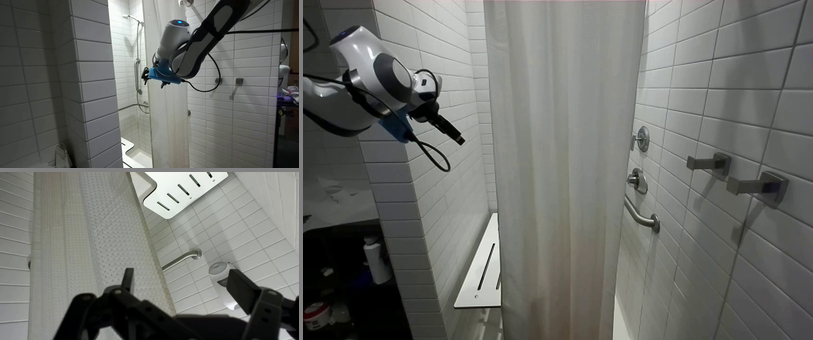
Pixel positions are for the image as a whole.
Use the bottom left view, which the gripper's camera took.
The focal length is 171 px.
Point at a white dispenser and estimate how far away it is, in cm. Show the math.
Location: (222, 286)
Edge pixels: (222, 261), (225, 306)
Apparent size = sqrt((225 - 222)^2 + (306 - 261)^2) = 45 px
Actual size ≈ 25.3 cm
Depth = focal length * actual size / apparent size = 171 * 25.3 / 45 = 96.1 cm
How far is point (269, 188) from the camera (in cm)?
62.7
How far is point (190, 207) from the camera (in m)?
1.353
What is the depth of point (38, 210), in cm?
68.1
